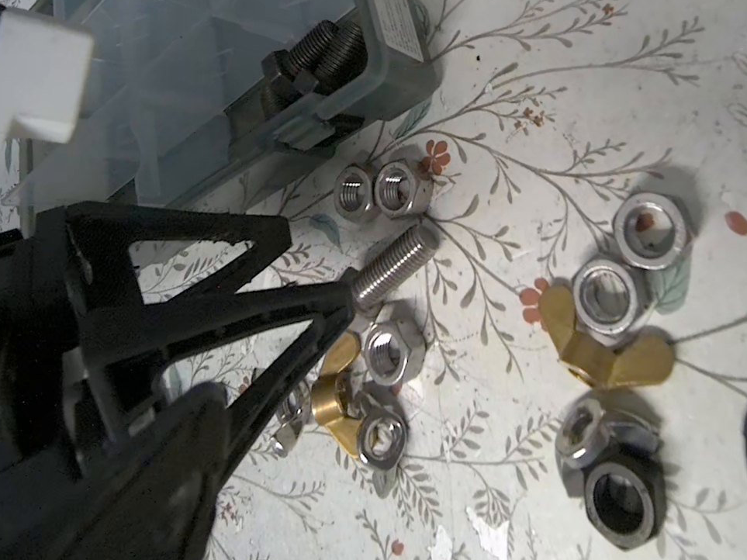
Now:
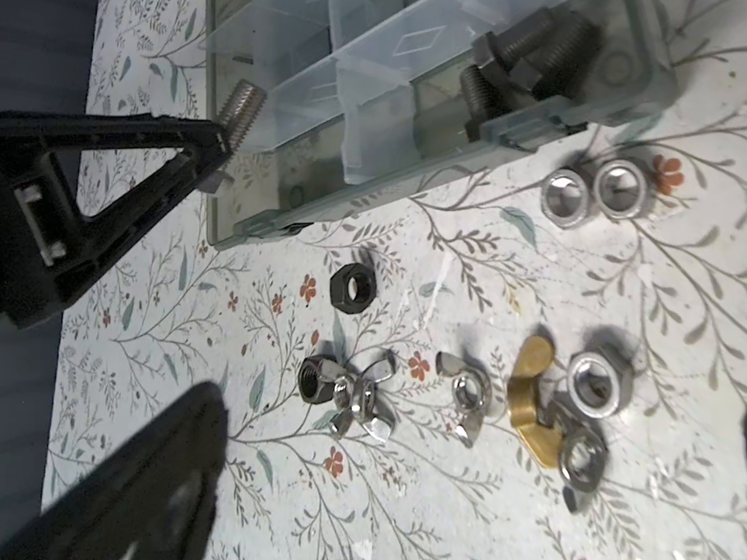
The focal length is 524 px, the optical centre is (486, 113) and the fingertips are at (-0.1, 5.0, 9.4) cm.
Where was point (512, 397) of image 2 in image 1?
[316, 392]
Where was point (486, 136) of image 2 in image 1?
[265, 142]
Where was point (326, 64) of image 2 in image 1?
[120, 100]
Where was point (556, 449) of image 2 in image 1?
[358, 435]
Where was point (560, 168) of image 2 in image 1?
[348, 167]
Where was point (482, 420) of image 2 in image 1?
[300, 429]
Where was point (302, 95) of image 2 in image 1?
[113, 138]
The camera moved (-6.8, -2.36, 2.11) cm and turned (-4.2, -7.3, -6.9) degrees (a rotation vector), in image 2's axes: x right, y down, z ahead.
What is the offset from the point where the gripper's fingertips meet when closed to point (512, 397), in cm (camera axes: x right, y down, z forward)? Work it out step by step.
Same point in image 1: (316, 392)
Lens distortion: small
With the camera's turn undone = (316, 392) rotated by (4.2, 7.3, 6.9) degrees = (364, 319)
Shift in x = 364 − 512 = -148 px
Pixels from centre = 364 − 486 = -122 px
Depth = (focal length × move right − pixels from centre × move ahead) / shift = (524 × (-6.8) − (-122) × 2.11) / (-148) = (-3563.2 − (-257.42)) / (-148) = -3305.78 / (-148) = 22.3 cm
Right of the camera ≈ 1.1 cm
Down from the camera ≈ 11.3 cm
From the fingertips = (right, down, depth) − fingertips = (1.1, 11.3, 22.3) − (-0.1, 5.0, 9.4) = (1.2, 6.3, 12.9) cm
Would the fingertips close on that exact spot? no
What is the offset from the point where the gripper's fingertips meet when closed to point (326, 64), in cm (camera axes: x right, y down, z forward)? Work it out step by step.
Same point in image 1: (120, 100)
Lens distortion: small
With the camera's turn undone = (120, 100) rotated by (4.2, 7.3, 6.9) degrees = (215, 27)
Shift in x = 215 − 326 = -111 px
Pixels from centre = 215 − 486 = -271 px
Depth = (focal length × move right − pixels from centre × move ahead) / shift = (524 × (-6.8) − (-271) × 2.11) / (-111) = (-3563.2 − (-571.81)) / (-111) = -2991.39 / (-111) = 26.9 cm
Right of the camera ≈ -8.2 cm
Down from the camera ≈ -2.3 cm
From the fingertips = (right, down, depth) − fingertips = (-8.2, -2.3, 26.9) − (-0.1, 5.0, 9.4) = (-8.1, -7.3, 17.5) cm
Would the fingertips close on that exact spot? no
